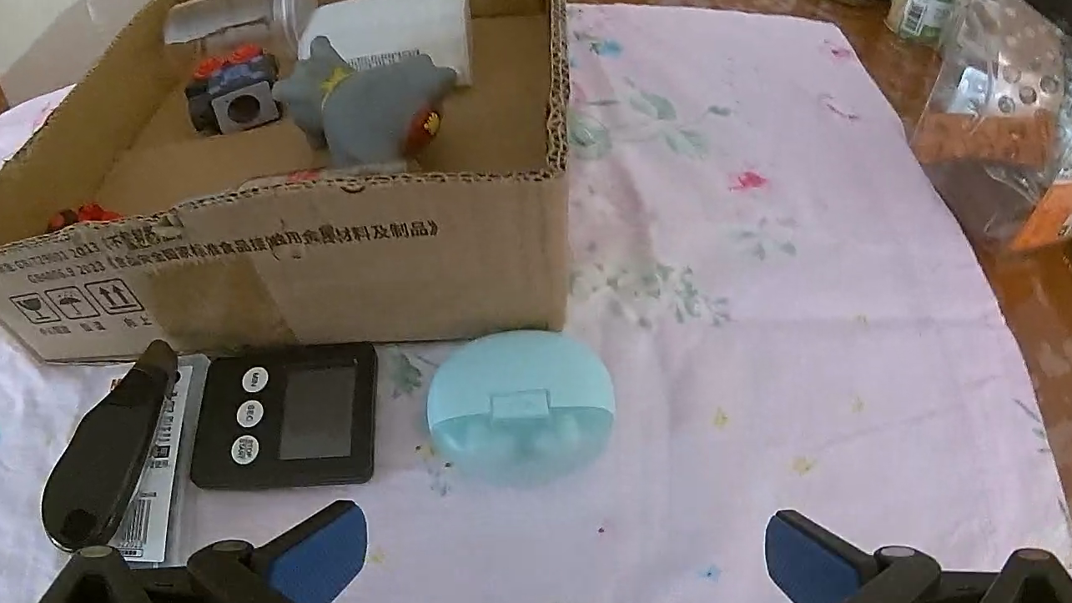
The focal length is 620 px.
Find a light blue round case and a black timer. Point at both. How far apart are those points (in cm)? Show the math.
Light blue round case: at (521, 406), depth ≈ 18.7 cm
Black timer: at (285, 418), depth ≈ 19.8 cm
Offset across the image ≈ 8.3 cm
Depth offset = 19.8 - 18.7 = 1.1 cm
Total distance = sqrt(offset across the image^2 + depth offset^2) = sqrt(8.3^2 + 1.1^2) = 8.4 cm
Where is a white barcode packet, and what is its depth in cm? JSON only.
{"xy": [141, 538], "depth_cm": 16.9}
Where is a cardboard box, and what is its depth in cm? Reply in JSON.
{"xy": [456, 248], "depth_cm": 17.7}
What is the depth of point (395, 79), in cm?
21.9
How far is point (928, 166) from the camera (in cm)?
28.0
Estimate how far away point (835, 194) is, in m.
0.272
